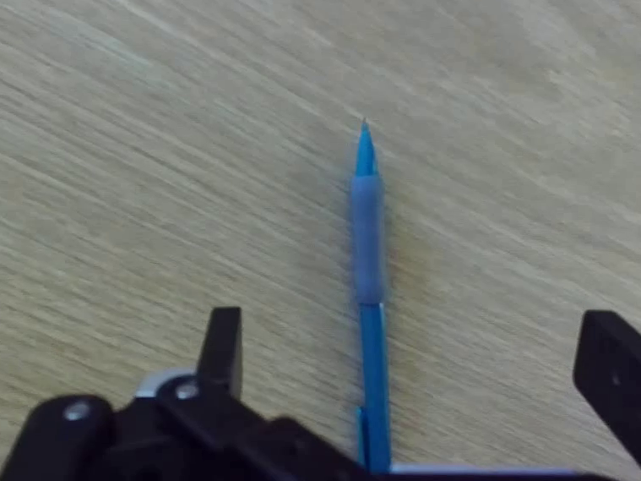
Judge whether the pen at 368,269 lies more than 0.4 meters away from the camera. (Y/N)
Answer:
N
Checking: how far is the pen at 368,269 from the point at 516,288 in metres?
Answer:
0.056 meters
How far off is the point at 268,152 from whoever took this picture in metres?
Answer:
0.185 meters
Depth to the point at 69,340, please. (Unit: metres)
Answer:
0.182 meters
The point at 516,288: more than 0.4 meters from the lens or not? (Y/N)
Answer:
N
How far back from the lens is the point at 617,208 in metres?
Answer:
0.211 meters
